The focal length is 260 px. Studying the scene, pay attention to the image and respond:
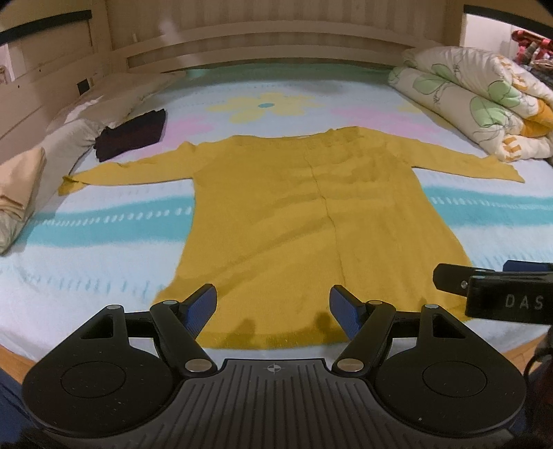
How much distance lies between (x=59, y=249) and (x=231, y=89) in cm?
77.1

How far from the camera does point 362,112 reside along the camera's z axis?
2.083 feet

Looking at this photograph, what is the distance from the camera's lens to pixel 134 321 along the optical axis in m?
0.09

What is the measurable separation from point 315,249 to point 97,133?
73.4 centimetres

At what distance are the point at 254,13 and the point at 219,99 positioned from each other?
0.63 meters

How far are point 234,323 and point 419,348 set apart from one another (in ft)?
0.67

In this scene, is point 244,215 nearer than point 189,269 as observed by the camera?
No

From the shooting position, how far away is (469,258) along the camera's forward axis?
278mm

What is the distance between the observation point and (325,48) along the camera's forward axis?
1.00m

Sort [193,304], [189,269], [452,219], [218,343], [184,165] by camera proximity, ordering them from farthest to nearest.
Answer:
[184,165] → [452,219] → [189,269] → [218,343] → [193,304]

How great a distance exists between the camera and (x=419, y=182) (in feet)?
1.32

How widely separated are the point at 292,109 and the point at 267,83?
305 millimetres

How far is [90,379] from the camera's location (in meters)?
0.05

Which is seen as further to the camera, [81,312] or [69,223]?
[69,223]

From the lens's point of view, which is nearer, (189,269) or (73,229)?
(189,269)

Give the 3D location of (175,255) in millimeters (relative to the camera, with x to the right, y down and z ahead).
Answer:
(-125, 28, 309)

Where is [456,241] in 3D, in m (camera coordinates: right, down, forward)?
(0.257, 0.012, 0.300)

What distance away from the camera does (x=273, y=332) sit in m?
0.24

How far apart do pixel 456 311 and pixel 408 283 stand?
71 millimetres

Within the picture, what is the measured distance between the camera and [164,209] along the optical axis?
14.88 inches

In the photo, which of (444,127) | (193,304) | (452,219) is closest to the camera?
(193,304)

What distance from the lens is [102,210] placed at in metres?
0.39

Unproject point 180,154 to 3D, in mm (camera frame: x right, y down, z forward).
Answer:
(-191, -162, 490)
